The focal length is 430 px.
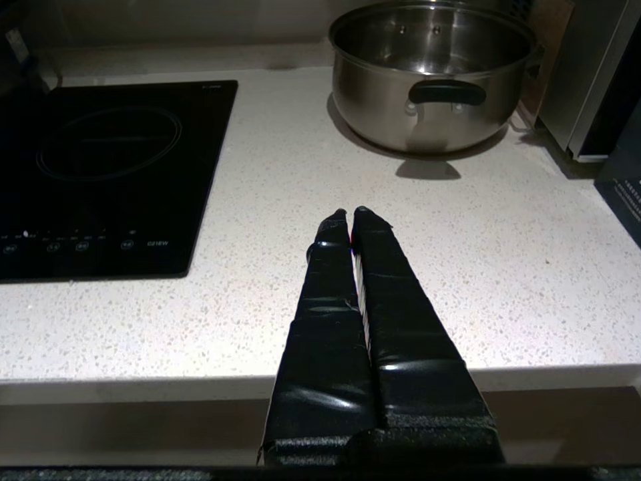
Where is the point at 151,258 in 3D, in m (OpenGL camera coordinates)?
(-0.164, -0.018, -0.418)

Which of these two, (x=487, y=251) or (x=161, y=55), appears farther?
(x=161, y=55)

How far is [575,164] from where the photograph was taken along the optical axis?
522 mm

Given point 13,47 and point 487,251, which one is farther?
point 13,47

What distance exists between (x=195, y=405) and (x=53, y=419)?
12.7 cm

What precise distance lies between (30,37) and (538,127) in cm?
81.2

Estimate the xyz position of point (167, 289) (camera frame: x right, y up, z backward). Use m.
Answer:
(-0.141, -0.046, -0.396)

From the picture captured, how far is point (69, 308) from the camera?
0.385 metres

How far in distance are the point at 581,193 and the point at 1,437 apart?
0.637 meters

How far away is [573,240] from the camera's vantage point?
0.431 m

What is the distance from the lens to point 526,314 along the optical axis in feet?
1.208

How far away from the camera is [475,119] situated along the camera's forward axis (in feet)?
1.594

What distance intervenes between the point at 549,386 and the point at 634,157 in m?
0.252

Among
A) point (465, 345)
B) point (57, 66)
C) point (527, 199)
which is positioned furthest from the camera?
point (57, 66)

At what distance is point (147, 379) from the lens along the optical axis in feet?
1.101

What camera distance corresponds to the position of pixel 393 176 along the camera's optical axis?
51.0 centimetres

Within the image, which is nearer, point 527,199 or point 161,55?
point 527,199

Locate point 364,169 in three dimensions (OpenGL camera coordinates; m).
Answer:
(0.054, 0.086, -0.523)

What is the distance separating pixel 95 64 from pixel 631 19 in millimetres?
764

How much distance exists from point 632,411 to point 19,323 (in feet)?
1.770

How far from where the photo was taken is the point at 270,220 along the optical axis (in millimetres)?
460

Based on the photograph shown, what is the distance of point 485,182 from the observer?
1.644ft

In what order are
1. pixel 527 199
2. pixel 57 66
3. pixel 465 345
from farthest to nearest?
pixel 57 66 → pixel 527 199 → pixel 465 345
